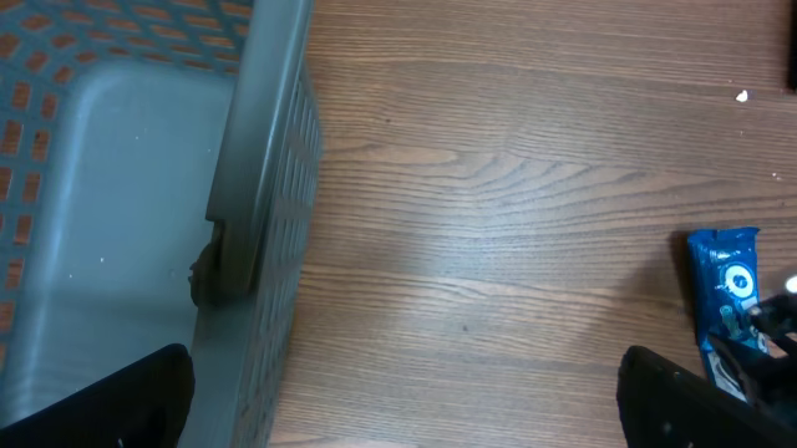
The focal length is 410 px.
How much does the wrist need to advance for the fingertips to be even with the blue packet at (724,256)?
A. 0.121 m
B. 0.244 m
B

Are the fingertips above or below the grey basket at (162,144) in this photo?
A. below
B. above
A

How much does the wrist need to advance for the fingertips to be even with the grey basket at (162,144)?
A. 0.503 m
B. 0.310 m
B

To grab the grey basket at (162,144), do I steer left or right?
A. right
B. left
B

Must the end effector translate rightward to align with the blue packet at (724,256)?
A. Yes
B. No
A

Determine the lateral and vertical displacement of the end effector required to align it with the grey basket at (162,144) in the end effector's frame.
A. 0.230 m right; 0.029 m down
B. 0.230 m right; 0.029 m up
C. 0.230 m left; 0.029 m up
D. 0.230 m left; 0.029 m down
D

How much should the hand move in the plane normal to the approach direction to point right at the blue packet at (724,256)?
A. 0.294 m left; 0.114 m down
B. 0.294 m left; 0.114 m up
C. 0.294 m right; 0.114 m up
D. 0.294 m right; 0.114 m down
D

